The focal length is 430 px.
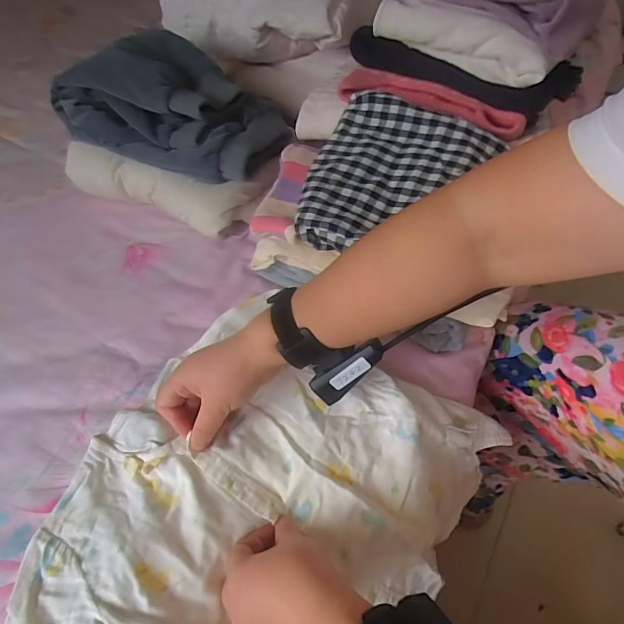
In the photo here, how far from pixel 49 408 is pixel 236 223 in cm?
32.4

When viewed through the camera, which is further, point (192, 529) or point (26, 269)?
point (26, 269)

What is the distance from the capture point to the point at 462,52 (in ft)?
1.53

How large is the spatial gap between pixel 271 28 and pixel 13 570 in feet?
2.29

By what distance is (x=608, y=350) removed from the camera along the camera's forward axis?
1.437 ft

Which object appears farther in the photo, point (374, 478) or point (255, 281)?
point (255, 281)

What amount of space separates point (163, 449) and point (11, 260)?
403 millimetres

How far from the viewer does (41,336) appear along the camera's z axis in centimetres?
51.5

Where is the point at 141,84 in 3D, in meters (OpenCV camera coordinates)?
(-0.212, -0.281, 0.536)

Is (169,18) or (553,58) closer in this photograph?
(553,58)

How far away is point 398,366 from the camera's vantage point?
0.46m

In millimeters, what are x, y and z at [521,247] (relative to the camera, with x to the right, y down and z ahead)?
(127, -39, 262)

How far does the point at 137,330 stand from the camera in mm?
512

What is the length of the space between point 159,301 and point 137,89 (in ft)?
0.88

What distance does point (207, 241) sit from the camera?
60.4 cm

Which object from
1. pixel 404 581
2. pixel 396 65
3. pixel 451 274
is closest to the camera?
pixel 451 274

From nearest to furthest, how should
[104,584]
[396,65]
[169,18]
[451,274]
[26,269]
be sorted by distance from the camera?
[451,274] < [104,584] < [396,65] < [26,269] < [169,18]

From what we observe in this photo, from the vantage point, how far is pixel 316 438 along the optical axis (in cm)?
39.8

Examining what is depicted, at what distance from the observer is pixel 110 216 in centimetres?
66.3

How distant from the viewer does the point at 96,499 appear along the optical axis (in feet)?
1.24

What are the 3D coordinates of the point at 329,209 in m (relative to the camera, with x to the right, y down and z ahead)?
(0.017, -0.099, 0.418)

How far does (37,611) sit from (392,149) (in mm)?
508

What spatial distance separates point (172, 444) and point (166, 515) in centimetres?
5.9
